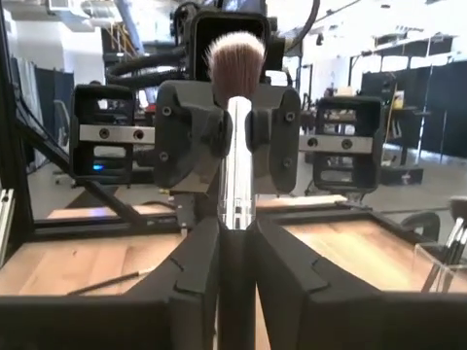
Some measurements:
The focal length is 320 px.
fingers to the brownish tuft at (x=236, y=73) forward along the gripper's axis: 4 centimetres.
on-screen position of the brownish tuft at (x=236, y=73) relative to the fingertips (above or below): Above.
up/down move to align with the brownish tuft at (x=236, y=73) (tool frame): Up 5 centimetres.
